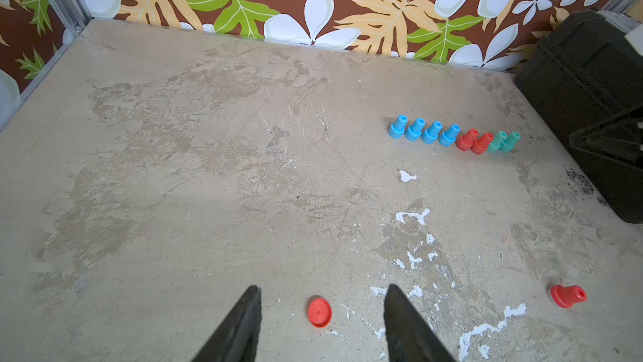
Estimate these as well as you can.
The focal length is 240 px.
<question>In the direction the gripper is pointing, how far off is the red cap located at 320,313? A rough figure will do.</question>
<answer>~11 cm.</answer>
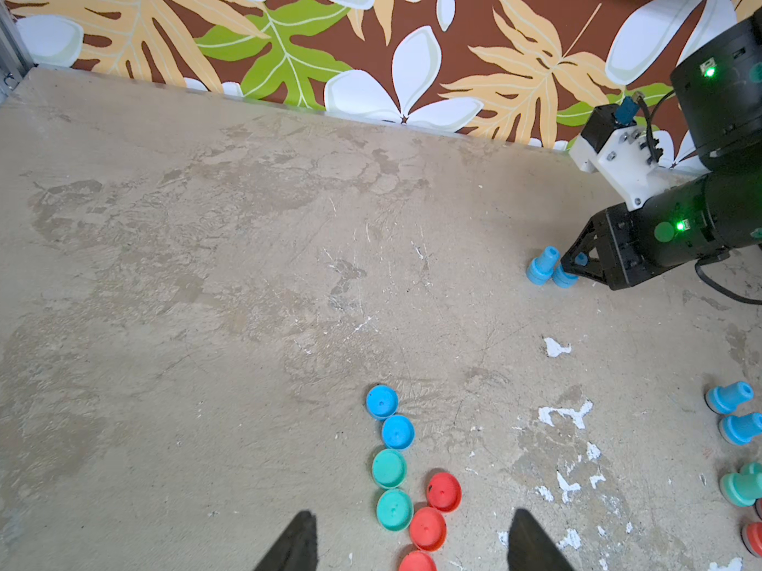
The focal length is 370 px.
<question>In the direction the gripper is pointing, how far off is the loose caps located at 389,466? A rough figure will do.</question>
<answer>~14 cm.</answer>
